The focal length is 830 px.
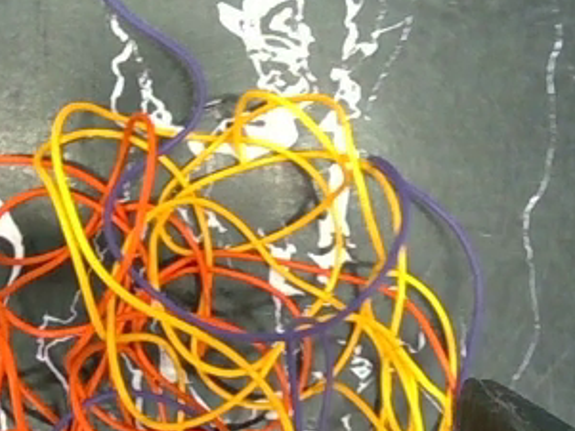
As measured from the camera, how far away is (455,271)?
9.73 inches

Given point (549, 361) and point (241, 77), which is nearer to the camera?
point (241, 77)

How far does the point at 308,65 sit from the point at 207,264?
6.2cm

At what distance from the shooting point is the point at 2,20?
0.219 metres

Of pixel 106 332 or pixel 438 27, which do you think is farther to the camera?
pixel 438 27

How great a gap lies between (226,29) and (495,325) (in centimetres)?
11.7

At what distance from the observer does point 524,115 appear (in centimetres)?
24.7

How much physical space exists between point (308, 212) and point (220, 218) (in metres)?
0.025

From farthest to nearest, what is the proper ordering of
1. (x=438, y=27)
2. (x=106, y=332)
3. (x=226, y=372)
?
1. (x=438, y=27)
2. (x=226, y=372)
3. (x=106, y=332)

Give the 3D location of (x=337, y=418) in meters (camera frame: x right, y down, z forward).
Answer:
(0.015, 0.061, 0.244)

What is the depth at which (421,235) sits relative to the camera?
0.802 ft

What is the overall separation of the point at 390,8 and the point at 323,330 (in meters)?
0.092

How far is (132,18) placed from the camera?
0.732 ft

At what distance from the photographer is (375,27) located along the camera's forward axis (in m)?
0.237

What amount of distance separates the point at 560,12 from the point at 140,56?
121 mm

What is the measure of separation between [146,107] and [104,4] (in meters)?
0.029

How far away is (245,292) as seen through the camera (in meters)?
0.236

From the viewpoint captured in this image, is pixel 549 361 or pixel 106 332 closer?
pixel 106 332

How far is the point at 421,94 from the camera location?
0.790 feet

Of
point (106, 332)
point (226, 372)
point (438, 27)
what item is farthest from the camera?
point (438, 27)

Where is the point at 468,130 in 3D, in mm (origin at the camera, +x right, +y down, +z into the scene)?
(52, -24, 244)

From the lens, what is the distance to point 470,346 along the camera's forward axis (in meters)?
0.249

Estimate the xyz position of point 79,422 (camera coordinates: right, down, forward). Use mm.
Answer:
(-58, 57, 223)
